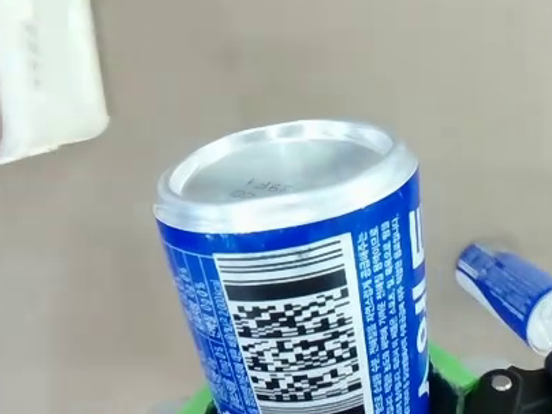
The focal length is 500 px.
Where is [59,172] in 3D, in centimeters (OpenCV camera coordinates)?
(-18.1, -2.9, 38.7)

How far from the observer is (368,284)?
0.279 ft

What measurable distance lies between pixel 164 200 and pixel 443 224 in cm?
37.3

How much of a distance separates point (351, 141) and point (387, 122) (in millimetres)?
312

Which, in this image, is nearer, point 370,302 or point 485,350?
point 370,302

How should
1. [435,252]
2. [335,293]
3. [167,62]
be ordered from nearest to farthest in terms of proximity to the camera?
[335,293]
[167,62]
[435,252]

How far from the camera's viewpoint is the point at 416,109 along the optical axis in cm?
39.9

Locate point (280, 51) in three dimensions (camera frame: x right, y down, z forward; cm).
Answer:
(0.3, -12.4, 38.1)

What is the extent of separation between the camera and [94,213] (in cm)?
39.6

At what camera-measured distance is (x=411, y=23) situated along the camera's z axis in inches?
15.11

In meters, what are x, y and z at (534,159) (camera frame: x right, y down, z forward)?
(0.240, -0.045, 0.416)

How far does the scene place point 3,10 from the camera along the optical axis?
351mm

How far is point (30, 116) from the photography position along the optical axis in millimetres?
371

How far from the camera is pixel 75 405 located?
43.1 centimetres

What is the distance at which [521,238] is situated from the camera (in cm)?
43.1

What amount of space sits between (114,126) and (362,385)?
13.46 inches

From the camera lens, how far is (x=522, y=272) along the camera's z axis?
13.75 inches

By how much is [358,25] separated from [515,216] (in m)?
0.226

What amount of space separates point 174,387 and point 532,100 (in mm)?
423

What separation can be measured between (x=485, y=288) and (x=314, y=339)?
33.3 centimetres

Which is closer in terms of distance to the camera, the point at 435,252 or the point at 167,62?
the point at 167,62

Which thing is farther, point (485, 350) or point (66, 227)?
point (485, 350)

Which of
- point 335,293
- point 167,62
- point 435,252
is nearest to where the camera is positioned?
point 335,293
